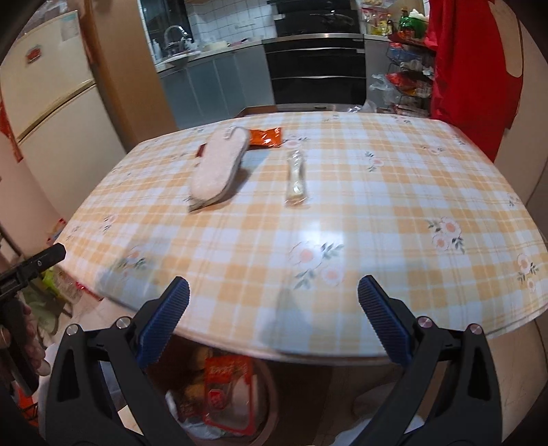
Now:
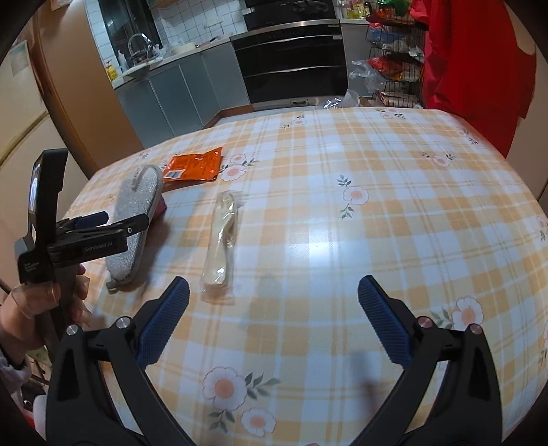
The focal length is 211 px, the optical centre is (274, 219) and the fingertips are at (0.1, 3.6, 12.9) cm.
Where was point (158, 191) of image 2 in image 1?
[247, 143]
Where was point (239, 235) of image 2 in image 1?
[306, 175]
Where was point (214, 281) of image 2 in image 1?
[296, 193]
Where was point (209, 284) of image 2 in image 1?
[292, 196]
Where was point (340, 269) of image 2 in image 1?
[371, 194]
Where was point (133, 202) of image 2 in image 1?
[226, 147]
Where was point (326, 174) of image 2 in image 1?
[357, 150]
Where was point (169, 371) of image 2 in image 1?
[260, 252]
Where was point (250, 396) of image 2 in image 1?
[325, 258]
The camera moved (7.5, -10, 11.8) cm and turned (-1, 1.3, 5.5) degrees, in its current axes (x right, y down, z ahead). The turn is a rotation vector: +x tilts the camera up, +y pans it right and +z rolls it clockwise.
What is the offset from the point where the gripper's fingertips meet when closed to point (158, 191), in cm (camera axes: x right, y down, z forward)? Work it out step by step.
Match in image 1: (247, 143)
Lens distortion: too large to triangulate
Estimated depth ≈ 22.9 cm
Right of the camera ≈ -14.2 cm
Down from the camera ≈ -3.5 cm
From the fingertips = (right, down, depth) − fingertips = (-14.2, -3.5, 22.9) − (0.1, 3.6, 12.9) = (-14.3, -7.1, 10.0) cm
Is that point where the fingertips would close? no
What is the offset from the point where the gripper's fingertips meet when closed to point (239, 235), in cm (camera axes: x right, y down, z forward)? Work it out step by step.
Match in image 1: (306, 175)
Lens distortion: small
Without the rotation = (306, 175) rotated by (1, -1.3, -5.5) degrees = (297, 169)
Disparity in y = 169 − 235 = -66 px
Pixels from centre = 169 − 219 = -50 px
Depth = (focal length × move down − pixels from centre × move ahead) / disparity = (211 × (-10) − (-50) × 11.8) / (-66) = (-2110 − (-590)) / (-66) = -1520 / (-66) = 23.0 cm
Right of the camera = (x − centre x) × depth / focal length = (239 − 274) × 23.0 / 211 = -3.8 cm
Down from the camera = (y − centre y) × depth / focal length = (235 − 219) × 23.0 / 211 = 1.7 cm
From the fingertips = (right, down, depth) − fingertips = (-3.8, 1.7, 23.0) − (0.1, 3.6, 12.9) = (-3.9, -1.9, 10.1) cm
Is that point where the fingertips would close? no
